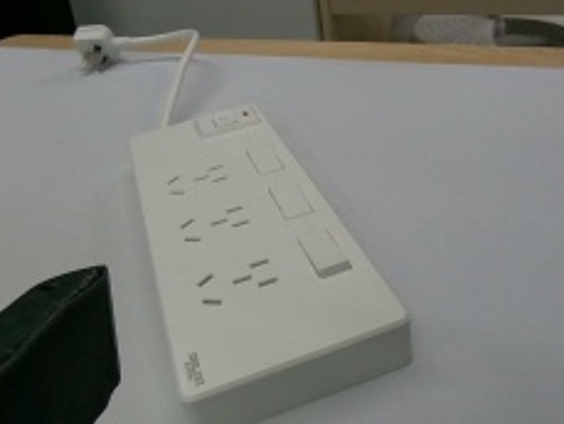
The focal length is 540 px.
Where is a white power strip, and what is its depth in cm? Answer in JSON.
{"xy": [284, 314], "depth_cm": 20.1}
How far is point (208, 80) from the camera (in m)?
0.455
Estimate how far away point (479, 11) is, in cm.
133.5
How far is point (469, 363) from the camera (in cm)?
20.2
